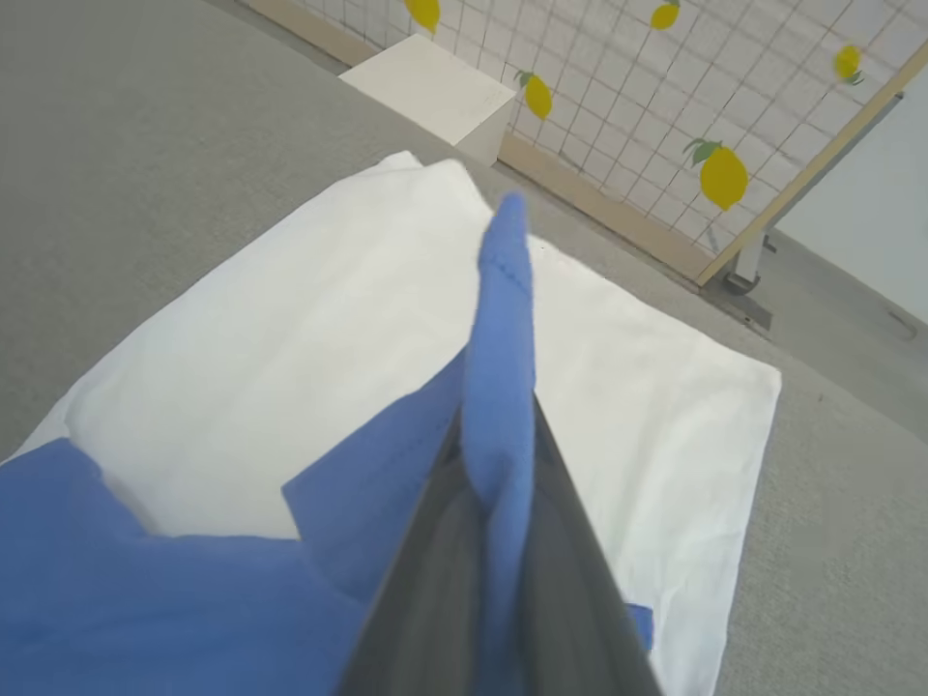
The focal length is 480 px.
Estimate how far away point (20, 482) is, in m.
0.200
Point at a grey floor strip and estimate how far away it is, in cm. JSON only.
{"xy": [926, 357], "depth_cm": 100.0}
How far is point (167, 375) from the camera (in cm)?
23.9
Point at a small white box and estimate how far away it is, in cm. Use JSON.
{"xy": [432, 87], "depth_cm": 79.6}
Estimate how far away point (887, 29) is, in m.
0.537
